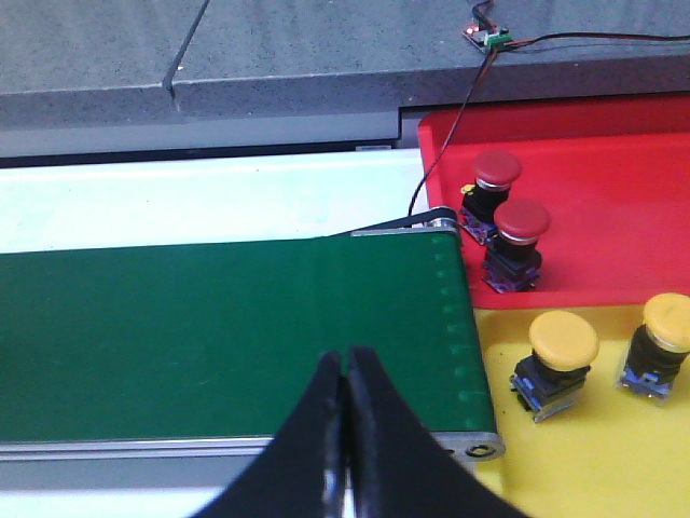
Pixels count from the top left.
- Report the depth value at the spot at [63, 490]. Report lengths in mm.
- Somewhere near 351mm.
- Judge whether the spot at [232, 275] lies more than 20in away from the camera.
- No.
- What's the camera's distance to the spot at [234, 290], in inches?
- The spot at [234, 290] sits about 14.3in away.
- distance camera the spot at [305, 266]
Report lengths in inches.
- Depth: 14.6in.
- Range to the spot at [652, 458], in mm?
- The depth is 323mm.
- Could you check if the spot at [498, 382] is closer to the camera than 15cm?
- No.
